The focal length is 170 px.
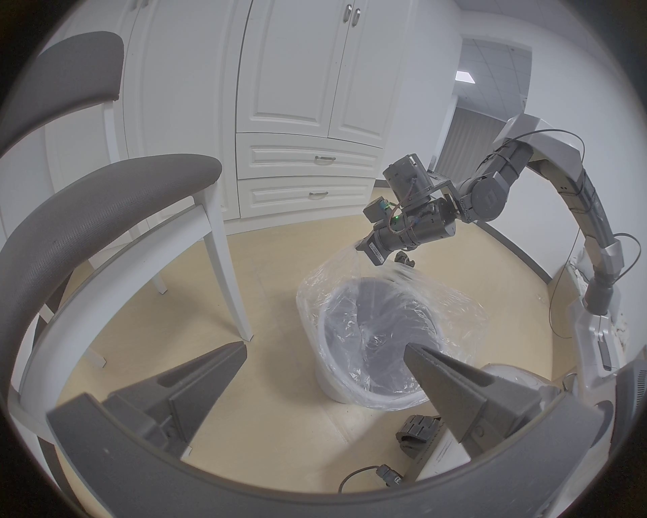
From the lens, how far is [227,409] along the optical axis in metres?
0.289

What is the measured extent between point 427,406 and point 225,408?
1.682 feet

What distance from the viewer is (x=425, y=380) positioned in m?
0.067

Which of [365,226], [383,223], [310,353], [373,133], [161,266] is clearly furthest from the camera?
[365,226]

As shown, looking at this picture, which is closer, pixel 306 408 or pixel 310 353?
pixel 306 408

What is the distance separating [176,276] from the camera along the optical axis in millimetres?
537

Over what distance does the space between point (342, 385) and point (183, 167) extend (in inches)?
12.42

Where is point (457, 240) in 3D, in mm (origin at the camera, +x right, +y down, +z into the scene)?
(1047, -150, 1152)

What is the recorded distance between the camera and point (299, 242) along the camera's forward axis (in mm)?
810

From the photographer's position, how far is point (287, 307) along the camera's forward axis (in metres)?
0.536

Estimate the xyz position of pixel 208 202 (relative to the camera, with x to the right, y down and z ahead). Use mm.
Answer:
(-143, -71, 188)

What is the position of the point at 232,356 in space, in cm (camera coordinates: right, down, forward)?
(-4.7, 5.0, 7.6)

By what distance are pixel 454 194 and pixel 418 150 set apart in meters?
2.221

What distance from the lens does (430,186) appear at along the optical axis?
0.210 meters

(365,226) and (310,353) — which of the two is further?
(365,226)

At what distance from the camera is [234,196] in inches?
26.07

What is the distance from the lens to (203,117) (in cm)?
41.1

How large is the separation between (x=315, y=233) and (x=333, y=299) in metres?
0.629

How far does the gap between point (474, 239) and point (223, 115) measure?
1.911m

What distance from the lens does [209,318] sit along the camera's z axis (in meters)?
0.453

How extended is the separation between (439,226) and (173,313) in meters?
0.702

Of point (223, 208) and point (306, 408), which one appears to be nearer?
point (306, 408)

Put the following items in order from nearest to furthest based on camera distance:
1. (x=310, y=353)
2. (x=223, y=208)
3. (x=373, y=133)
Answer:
1. (x=310, y=353)
2. (x=223, y=208)
3. (x=373, y=133)
